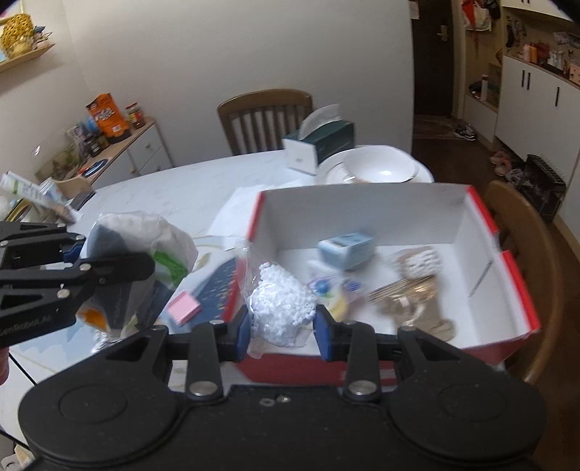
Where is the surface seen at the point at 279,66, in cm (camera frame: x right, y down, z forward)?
(-2.3, -79.5, 99.2)

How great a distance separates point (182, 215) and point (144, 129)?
88.6 centimetres

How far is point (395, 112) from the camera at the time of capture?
1106mm

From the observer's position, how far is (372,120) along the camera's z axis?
1.154 metres

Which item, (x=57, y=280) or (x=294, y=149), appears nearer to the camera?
(x=57, y=280)

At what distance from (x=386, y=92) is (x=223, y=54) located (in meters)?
0.758

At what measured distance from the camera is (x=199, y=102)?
3.669ft

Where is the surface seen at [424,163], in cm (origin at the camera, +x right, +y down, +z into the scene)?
(109.2, -65.5, 183.7)

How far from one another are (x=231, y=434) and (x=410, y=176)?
392 mm

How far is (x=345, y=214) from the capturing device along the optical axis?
1.136ft

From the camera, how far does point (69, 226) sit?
24.53 inches

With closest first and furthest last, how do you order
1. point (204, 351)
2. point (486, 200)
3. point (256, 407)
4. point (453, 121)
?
point (256, 407)
point (204, 351)
point (486, 200)
point (453, 121)

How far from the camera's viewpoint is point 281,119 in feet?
3.810

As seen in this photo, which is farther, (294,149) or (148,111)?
(148,111)

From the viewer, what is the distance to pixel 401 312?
26.3 cm

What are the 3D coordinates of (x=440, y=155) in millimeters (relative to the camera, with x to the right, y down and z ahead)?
(1304, -769, 1897)

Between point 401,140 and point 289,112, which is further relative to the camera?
point 401,140

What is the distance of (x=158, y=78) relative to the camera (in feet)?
3.299

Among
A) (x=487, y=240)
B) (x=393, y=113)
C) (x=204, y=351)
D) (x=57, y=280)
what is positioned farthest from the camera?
(x=393, y=113)

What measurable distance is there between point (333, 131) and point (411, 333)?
0.506m

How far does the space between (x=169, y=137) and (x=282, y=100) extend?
63.5 cm

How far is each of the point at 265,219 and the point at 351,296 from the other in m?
0.144

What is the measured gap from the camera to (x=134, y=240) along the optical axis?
0.494 ft
